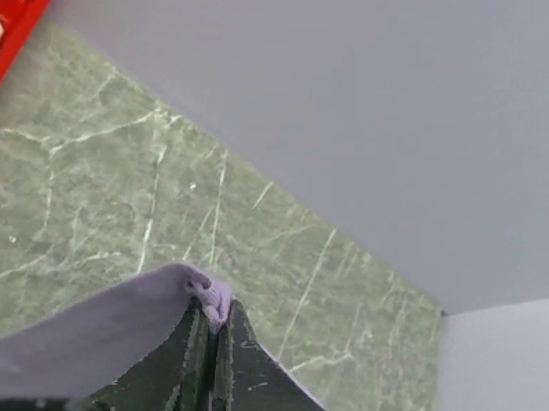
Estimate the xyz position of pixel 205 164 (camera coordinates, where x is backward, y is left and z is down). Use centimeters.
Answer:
(-75.6, 9.7, -5.7)

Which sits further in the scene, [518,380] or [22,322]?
[518,380]

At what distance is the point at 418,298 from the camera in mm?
1030

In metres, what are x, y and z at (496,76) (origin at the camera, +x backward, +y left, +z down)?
(-0.615, -0.242, -0.141)

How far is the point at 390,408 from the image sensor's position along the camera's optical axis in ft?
2.884

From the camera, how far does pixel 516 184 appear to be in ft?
2.454

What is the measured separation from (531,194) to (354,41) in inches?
13.46

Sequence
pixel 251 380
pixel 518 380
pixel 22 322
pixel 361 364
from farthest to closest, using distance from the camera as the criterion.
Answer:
1. pixel 518 380
2. pixel 361 364
3. pixel 22 322
4. pixel 251 380

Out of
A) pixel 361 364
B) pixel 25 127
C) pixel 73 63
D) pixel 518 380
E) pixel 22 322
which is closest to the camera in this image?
pixel 22 322

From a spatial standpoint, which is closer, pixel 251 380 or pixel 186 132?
pixel 251 380

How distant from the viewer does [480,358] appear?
3.265 ft

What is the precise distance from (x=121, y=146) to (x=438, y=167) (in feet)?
1.380

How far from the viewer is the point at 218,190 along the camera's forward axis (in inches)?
29.83

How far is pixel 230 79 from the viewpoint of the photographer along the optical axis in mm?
694

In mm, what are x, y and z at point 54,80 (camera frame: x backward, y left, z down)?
(-632, 260, -148)

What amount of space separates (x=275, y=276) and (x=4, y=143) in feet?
1.323

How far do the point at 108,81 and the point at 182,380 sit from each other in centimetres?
65.6

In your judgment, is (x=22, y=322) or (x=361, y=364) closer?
(x=22, y=322)

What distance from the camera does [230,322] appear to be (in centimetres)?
12.1

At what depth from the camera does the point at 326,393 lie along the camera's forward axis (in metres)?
0.787

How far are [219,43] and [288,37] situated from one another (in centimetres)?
8.5

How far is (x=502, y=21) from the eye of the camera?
56.1cm

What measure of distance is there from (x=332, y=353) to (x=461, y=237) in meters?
0.278
